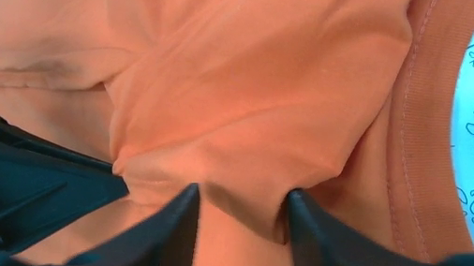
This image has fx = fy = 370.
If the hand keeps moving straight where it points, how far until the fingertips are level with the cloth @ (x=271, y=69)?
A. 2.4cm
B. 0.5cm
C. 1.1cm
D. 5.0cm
D
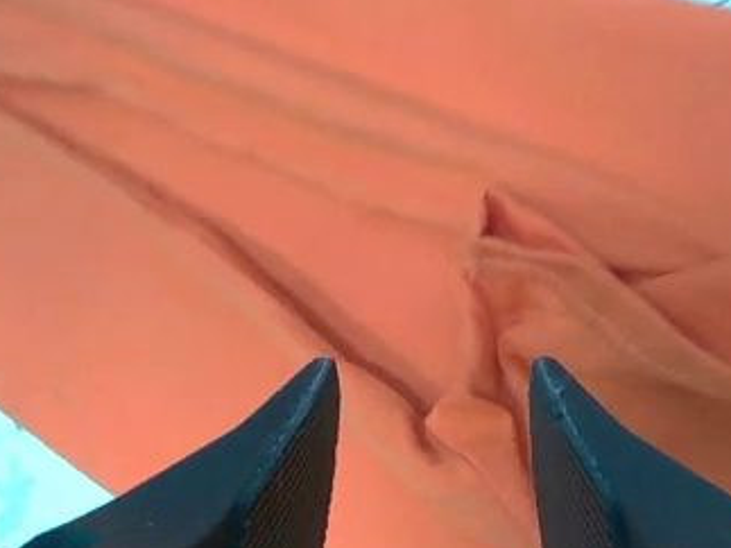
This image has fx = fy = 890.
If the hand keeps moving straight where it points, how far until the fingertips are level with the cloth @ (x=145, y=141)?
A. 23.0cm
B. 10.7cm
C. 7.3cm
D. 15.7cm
D
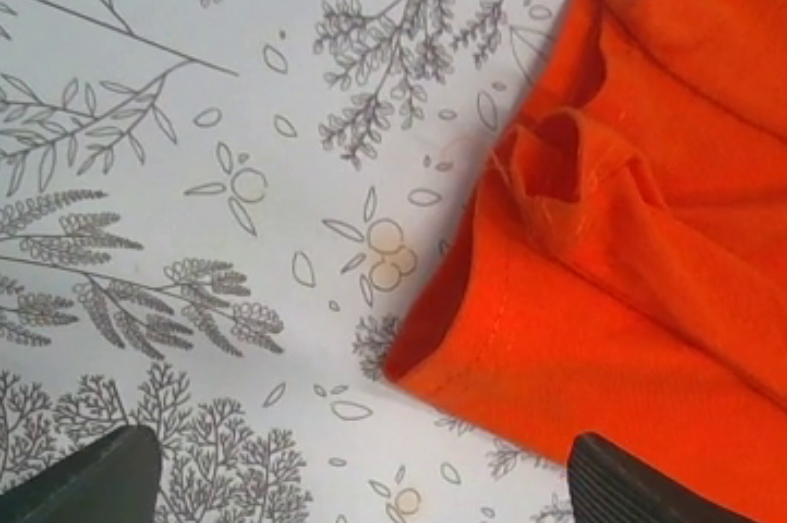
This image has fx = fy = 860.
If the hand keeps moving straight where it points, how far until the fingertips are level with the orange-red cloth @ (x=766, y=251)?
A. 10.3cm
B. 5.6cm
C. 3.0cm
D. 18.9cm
A
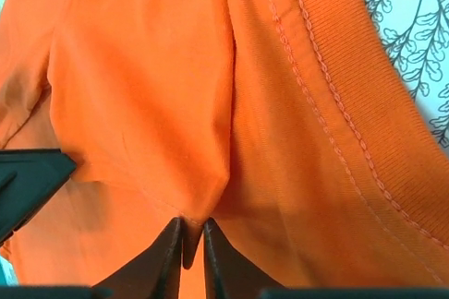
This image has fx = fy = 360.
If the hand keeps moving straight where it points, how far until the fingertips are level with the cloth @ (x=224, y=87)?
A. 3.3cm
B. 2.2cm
A
